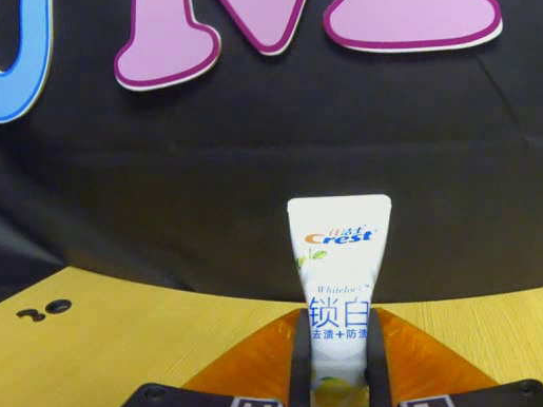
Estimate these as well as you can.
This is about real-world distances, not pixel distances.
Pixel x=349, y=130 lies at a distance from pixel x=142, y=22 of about 232 mm.
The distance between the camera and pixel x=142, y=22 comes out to 266 mm.
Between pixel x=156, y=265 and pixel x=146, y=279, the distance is 66 mm.
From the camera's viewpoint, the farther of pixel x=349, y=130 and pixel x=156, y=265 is pixel x=156, y=265.
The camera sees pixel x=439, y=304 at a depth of 368 mm.
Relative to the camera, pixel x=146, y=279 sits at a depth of 531 mm.
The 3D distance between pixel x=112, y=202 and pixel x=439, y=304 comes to 446 mm.
